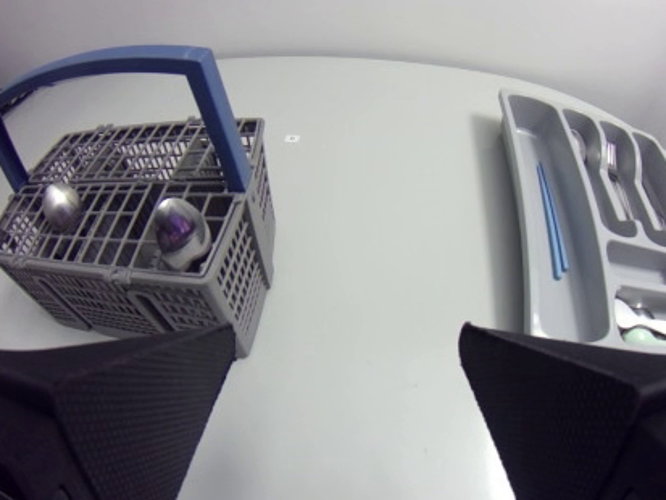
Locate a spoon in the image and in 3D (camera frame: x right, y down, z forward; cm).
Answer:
[632, 320], at (28.4, 7.0, 25.9)

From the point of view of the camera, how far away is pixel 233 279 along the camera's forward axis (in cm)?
22.3

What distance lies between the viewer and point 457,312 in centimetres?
29.7

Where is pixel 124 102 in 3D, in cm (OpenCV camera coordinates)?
(-37.4, -25.8, 54.0)

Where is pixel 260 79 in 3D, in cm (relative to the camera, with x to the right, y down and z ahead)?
(-12.1, -27.7, 54.7)

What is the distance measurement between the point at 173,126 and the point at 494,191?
336 mm

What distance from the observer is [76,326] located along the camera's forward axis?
11.06 inches

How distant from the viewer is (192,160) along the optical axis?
23.9 cm

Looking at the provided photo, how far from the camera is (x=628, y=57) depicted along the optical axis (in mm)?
482

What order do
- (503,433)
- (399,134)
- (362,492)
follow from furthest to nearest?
(399,134) → (362,492) → (503,433)

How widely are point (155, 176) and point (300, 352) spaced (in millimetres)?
169

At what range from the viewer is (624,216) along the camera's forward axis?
0.330 metres

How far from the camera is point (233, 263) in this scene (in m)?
0.218

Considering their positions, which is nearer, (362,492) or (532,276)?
(362,492)

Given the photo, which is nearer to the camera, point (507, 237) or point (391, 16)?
point (507, 237)

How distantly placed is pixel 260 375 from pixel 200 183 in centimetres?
14.9

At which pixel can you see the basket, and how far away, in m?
[133, 258], 0.187 m

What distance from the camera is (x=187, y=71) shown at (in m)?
0.155

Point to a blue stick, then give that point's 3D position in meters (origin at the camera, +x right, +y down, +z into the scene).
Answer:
(547, 210), at (0.240, -0.043, 0.361)

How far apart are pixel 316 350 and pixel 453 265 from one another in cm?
14.8
